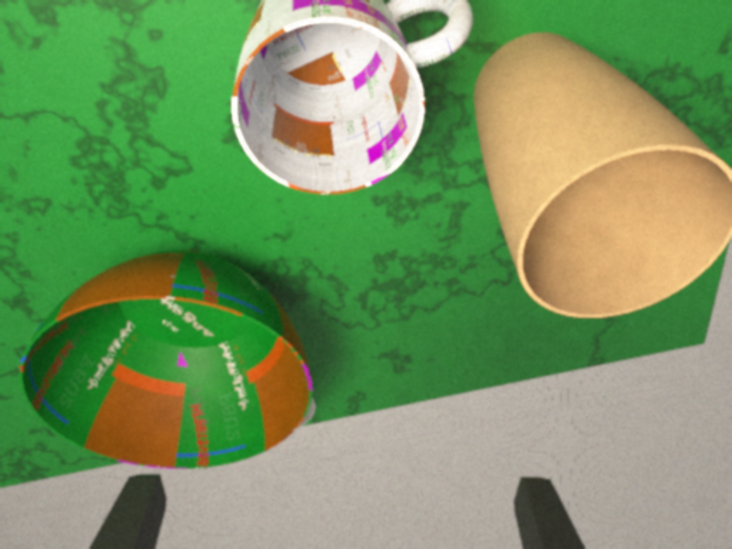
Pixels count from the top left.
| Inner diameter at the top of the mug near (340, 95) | 7.3 cm |
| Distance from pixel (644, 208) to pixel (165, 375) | 34.1 cm |
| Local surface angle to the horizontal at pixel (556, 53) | 83 degrees |
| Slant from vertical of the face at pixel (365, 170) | 0 degrees |
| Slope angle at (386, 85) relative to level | 84 degrees |
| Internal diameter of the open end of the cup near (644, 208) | 8.4 cm |
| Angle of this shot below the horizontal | 47 degrees |
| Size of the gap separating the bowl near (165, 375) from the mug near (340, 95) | 9.1 cm |
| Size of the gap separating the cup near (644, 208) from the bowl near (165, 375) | 13.8 cm |
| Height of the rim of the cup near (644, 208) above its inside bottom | 13.2 cm |
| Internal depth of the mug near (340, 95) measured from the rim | 9.1 cm |
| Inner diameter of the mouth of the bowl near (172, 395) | 16.6 cm |
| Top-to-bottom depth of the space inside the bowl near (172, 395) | 8.0 cm |
